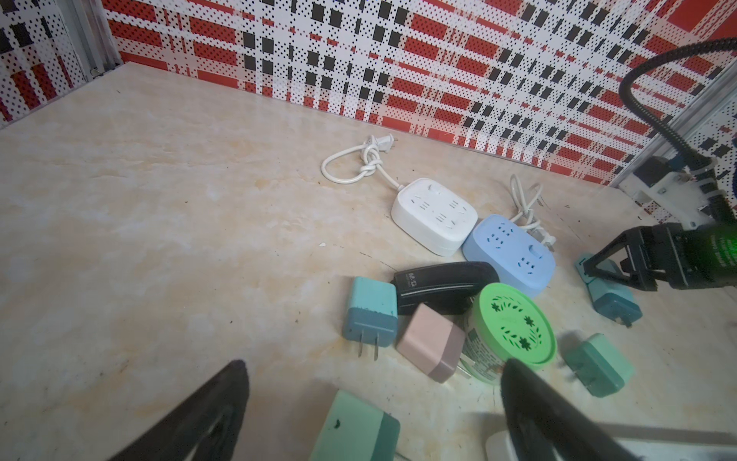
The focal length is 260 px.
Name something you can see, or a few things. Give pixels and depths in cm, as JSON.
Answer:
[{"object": "green plug", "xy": [354, 431], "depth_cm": 15.3}]

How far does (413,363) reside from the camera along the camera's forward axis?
0.213 metres

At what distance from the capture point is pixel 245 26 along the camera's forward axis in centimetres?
44.2

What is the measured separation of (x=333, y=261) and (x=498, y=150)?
57.4 centimetres

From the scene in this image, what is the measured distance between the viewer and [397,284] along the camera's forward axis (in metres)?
0.235

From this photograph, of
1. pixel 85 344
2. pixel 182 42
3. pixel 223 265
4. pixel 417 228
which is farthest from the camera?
pixel 182 42

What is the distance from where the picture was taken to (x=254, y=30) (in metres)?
0.447

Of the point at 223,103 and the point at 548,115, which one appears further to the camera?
the point at 548,115

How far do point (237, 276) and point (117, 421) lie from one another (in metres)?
0.104

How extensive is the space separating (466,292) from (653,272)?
9.23 inches

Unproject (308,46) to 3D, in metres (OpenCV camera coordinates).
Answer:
(-0.122, -0.310, 0.474)

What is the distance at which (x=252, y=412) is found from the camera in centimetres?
16.6

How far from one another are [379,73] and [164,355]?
52.8 centimetres

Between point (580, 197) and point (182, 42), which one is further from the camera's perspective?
point (580, 197)

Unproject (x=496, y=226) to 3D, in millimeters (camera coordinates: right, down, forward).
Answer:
(161, -1, 341)

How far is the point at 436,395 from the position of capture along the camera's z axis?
20.4 cm

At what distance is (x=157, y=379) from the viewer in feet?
0.540

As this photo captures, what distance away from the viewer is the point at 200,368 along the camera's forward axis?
0.174 meters
